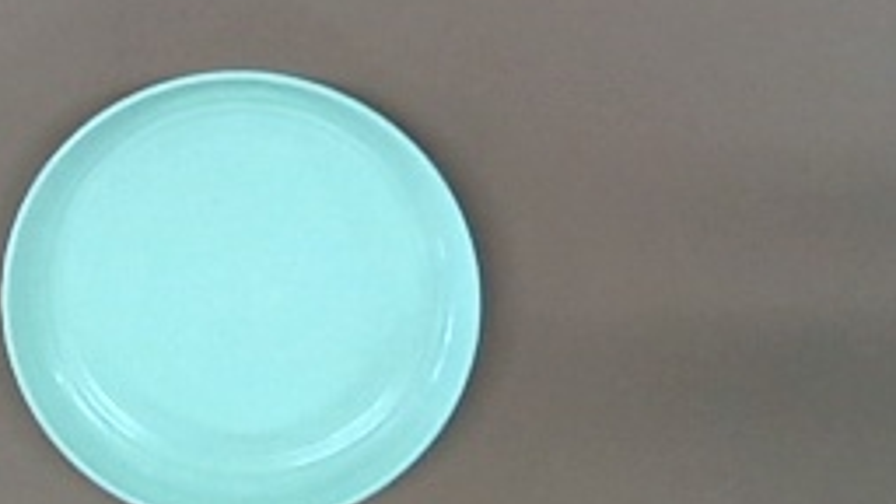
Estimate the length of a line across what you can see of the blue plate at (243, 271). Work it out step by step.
Actual size ≈ 19.8 cm
Edges: (5, 299), (477, 299)
Apparent size = 477 - 5 = 472 px
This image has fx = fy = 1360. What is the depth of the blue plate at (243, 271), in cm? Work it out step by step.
Depth = focal length × actual size / apparent size = 1360 × 19.8 / 472 = 57.1 cm
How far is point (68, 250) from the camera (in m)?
0.578
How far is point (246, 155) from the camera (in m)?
0.572
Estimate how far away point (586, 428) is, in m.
0.594
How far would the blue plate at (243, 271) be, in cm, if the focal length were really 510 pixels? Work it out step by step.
Depth = focal length × actual size / apparent size = 510 × 19.8 / 472 = 21.4 cm
